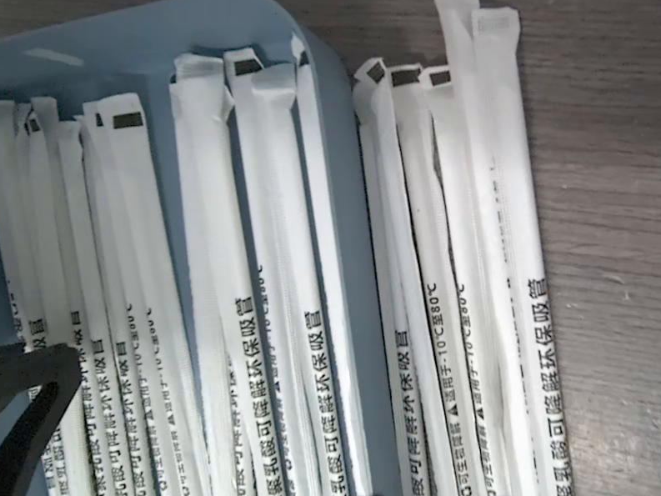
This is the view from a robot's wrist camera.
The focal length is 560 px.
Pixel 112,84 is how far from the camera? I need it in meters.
It's about 0.237 m away.
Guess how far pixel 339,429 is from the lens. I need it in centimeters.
About 22.0 cm.
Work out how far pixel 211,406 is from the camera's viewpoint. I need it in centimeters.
I'd say 24.0 cm.
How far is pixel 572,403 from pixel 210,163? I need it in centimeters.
Roughly 15.1 cm in a straight line.
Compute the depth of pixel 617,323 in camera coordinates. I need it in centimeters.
17.1 cm, roughly.
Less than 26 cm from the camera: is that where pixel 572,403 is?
yes
